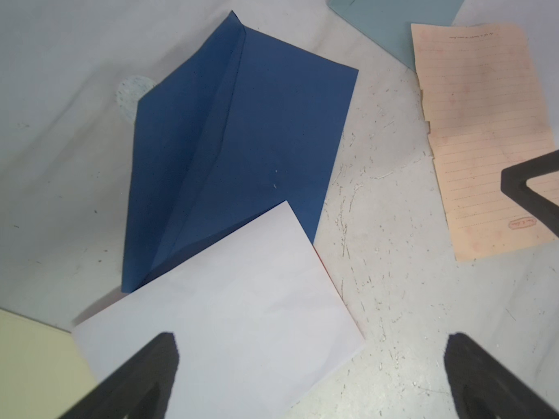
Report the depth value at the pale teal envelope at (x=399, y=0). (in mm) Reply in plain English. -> The pale teal envelope at (x=399, y=0) lies at roughly 251 millimeters from the camera.
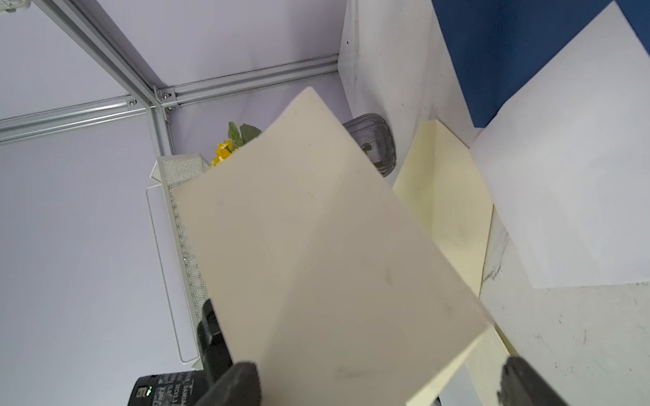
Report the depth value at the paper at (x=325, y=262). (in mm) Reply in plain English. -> The paper at (x=325, y=262) lies at roughly 128 millimeters from the camera.
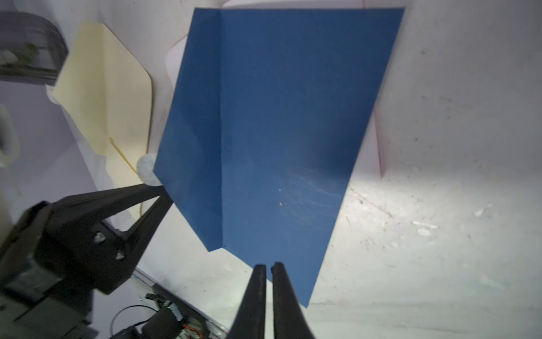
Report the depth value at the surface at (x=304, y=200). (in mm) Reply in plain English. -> The surface at (x=304, y=200) lies at roughly 149 millimeters from the camera.
